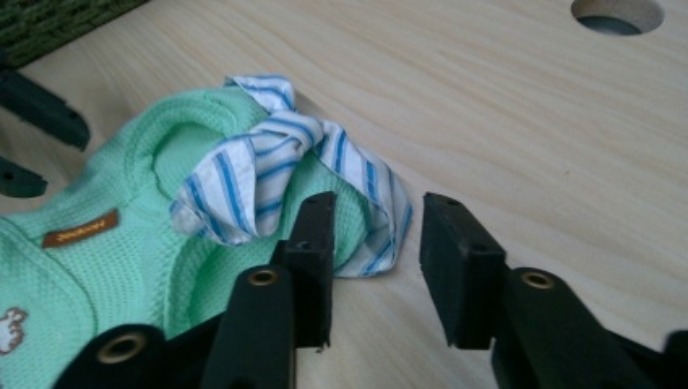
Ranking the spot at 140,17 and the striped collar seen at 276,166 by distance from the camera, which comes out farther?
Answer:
It's the spot at 140,17.
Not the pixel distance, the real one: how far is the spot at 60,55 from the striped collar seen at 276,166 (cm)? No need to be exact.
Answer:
Roughly 27 cm in a straight line.
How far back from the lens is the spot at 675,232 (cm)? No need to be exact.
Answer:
Its depth is about 14 cm.
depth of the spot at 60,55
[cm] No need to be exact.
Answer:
27 cm.
